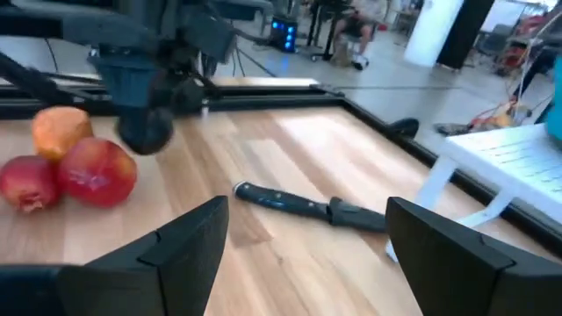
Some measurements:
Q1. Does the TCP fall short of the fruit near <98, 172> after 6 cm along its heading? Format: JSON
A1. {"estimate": true}

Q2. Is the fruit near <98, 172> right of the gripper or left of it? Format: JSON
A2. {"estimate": "left"}

